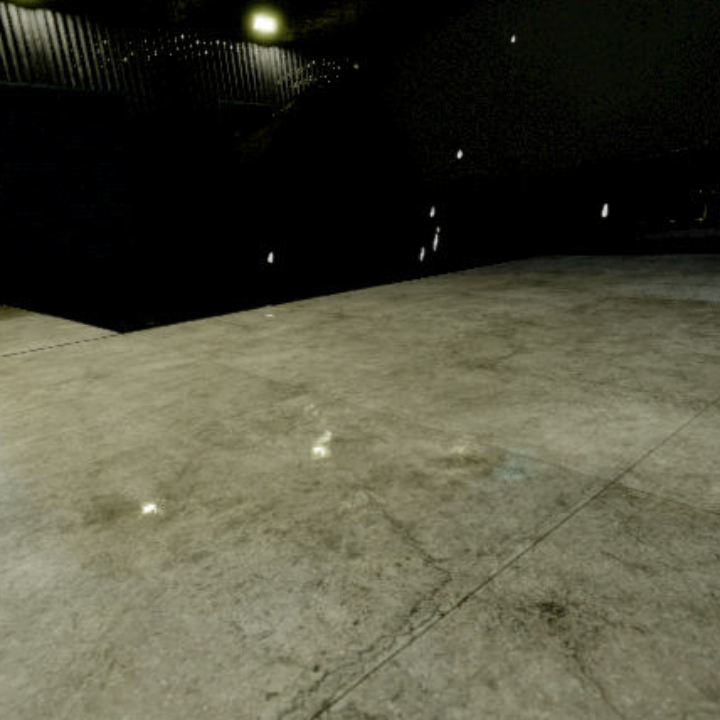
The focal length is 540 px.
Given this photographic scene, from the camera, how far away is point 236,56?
13116mm

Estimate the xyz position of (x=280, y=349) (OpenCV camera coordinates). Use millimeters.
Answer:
(-438, -57, 3055)

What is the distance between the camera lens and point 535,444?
4.83ft

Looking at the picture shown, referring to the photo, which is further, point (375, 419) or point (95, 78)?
point (95, 78)

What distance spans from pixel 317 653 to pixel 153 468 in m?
0.95

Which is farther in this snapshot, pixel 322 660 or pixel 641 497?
pixel 641 497

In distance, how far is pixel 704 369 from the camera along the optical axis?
6.38 feet

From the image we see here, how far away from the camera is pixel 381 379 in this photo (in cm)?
226

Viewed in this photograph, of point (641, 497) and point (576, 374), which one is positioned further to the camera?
point (576, 374)

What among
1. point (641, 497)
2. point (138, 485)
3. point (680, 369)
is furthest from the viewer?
point (680, 369)

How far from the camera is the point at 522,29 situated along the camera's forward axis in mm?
6849

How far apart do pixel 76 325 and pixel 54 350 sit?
1147 mm

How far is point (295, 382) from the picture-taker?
7.70 ft

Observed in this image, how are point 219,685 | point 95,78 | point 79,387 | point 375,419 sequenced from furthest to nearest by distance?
1. point 95,78
2. point 79,387
3. point 375,419
4. point 219,685

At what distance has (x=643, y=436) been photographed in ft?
4.74

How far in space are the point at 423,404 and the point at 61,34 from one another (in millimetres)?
12630

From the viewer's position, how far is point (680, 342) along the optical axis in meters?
2.34

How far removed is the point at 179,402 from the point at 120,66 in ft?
39.6

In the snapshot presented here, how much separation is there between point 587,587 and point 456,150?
808 centimetres

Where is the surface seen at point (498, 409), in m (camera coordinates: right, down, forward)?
(0.47, 0.17, 1.77)

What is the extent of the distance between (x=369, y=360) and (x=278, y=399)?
23.6 inches

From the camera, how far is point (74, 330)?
4.48m

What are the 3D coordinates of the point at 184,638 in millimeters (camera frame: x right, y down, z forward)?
(-287, 461, 905)
